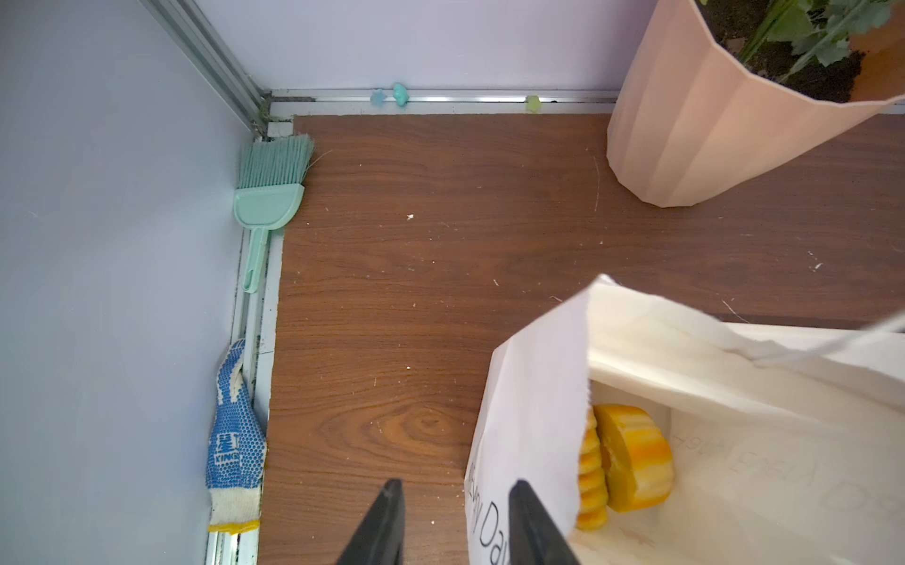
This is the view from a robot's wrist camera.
[INFO] the ridged loaf at (590, 479) vertical displacement from TCP boresight, wrist camera: 16 cm down
[INFO] sensor-to-ridged loaf at (590, 479) distance: 27 cm
[INFO] the blue glove at (234, 441) depth along approach from the jaw tips: 20 cm
[INFO] TCP to the mint brush at (269, 196) along tool axis: 37 cm
